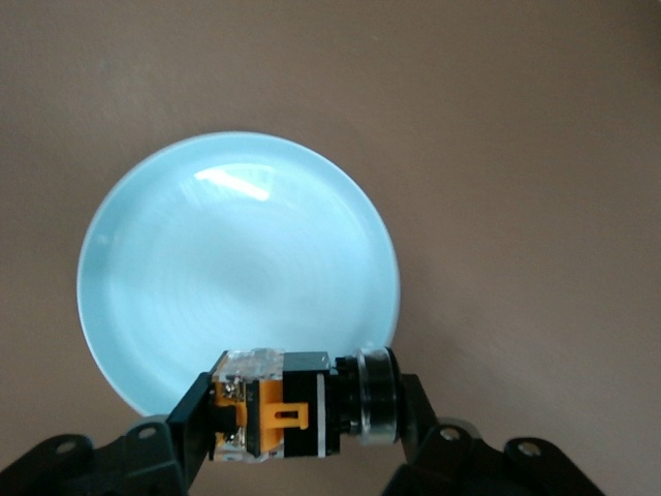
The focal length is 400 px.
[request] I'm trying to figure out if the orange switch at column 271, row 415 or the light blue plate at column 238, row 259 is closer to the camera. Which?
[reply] The orange switch
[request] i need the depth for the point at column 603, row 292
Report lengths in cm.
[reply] Around 27.8 cm
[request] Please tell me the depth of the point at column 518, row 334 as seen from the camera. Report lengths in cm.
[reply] Around 27.3 cm
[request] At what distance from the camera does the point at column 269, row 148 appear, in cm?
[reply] Around 23.6 cm
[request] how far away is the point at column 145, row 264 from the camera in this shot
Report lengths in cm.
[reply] Around 23.6 cm
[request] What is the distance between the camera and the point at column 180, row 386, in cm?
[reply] Around 24.5 cm
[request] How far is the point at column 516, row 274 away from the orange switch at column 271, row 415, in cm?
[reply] Around 20.3 cm
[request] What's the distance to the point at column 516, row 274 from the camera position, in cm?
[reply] Around 27.0 cm
